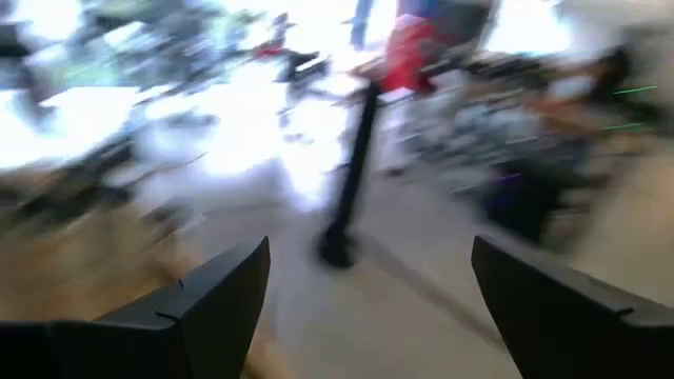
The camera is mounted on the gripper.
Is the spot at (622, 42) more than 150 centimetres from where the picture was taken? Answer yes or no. Yes.
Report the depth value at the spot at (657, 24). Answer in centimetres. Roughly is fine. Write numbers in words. Two hundred fifty-two centimetres.
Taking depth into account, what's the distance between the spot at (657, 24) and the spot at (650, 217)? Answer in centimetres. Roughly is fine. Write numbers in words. One hundred seventy-nine centimetres.
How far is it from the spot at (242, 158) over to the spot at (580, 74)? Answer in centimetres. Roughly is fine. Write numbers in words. Two hundred sixty-seven centimetres.
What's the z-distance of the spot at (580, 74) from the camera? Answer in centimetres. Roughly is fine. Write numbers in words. Two hundred fifty-eight centimetres.
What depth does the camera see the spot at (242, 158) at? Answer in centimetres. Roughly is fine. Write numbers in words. Two hundred sixty-six centimetres.
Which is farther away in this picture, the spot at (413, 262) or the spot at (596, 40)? The spot at (596, 40).
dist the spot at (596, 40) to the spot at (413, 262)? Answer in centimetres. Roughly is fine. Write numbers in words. Two hundred thirty centimetres.
